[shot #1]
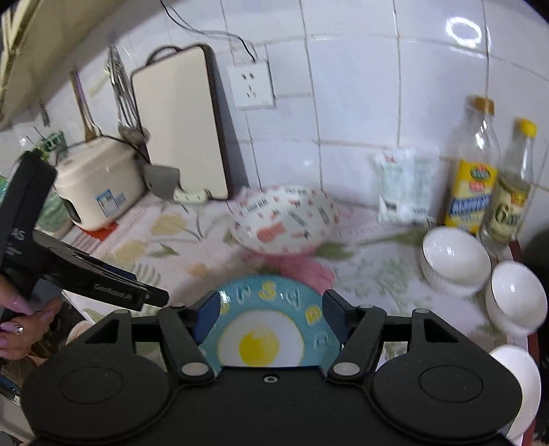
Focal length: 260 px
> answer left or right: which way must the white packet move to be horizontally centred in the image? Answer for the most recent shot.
Left
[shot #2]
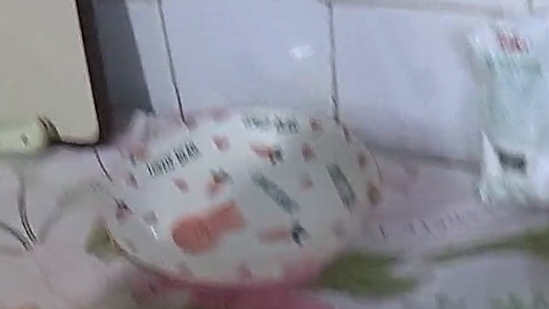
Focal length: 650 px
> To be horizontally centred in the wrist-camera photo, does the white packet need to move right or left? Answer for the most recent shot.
Left
